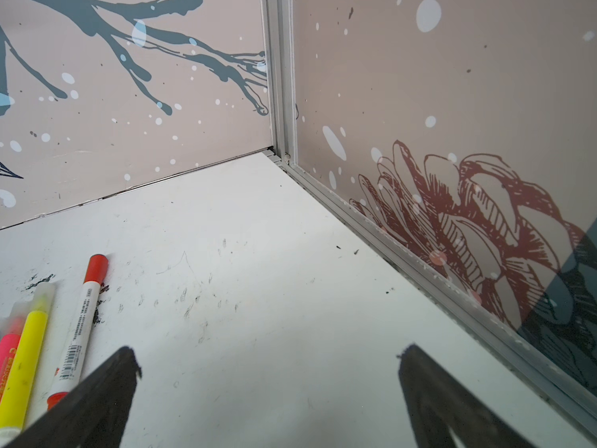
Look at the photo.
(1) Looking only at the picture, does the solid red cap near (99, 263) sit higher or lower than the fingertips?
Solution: higher
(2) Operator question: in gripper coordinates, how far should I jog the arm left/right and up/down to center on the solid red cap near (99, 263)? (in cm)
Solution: left by 18.3 centimetres, down by 9.7 centimetres
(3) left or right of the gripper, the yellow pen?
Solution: left
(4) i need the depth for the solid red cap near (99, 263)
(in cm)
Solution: 29.2 centimetres
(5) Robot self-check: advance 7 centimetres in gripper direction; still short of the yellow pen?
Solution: no
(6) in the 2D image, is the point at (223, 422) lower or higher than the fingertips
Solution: lower
